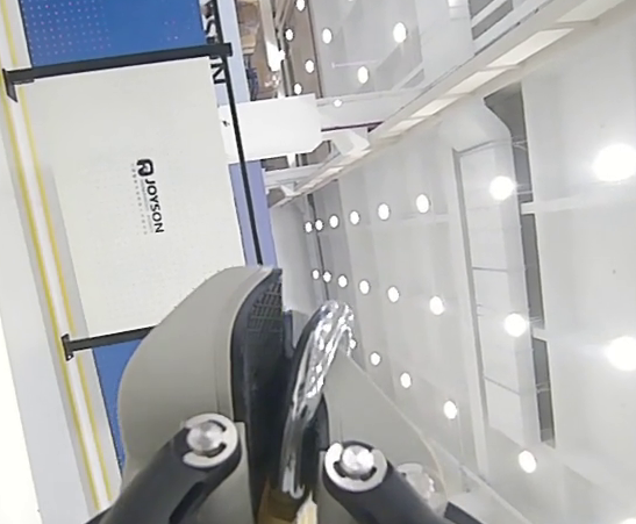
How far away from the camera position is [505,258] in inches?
236.86

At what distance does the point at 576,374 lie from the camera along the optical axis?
529.7 centimetres

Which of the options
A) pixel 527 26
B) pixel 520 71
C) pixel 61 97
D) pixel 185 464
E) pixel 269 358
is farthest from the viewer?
pixel 520 71

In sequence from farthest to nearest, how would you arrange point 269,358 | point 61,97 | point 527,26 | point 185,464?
1. point 527,26
2. point 61,97
3. point 269,358
4. point 185,464

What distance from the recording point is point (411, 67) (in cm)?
681.3

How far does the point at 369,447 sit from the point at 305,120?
266.31 inches

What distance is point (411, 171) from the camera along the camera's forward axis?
7.169 metres

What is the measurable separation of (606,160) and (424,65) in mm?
2319

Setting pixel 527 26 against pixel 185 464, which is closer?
pixel 185 464

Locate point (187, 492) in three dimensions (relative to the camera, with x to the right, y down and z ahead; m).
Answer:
(-0.020, 0.035, 0.082)

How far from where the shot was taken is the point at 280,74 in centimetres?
798.7

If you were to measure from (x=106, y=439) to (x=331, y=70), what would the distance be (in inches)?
244.76

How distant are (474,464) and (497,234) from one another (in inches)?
113.95

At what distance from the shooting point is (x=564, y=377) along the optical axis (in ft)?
17.765

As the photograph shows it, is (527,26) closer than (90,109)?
No

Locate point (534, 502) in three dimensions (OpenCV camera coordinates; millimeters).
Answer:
(2401, 2651, 5932)

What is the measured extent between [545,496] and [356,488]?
6676 mm

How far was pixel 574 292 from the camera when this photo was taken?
5.230 meters

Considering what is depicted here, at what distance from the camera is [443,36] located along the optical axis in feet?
19.628

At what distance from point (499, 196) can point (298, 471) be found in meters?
6.229

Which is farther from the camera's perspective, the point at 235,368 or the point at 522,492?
the point at 522,492

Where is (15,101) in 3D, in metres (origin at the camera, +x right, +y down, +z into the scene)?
(-1.525, -0.811, 2.808)

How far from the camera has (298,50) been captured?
314.21 inches
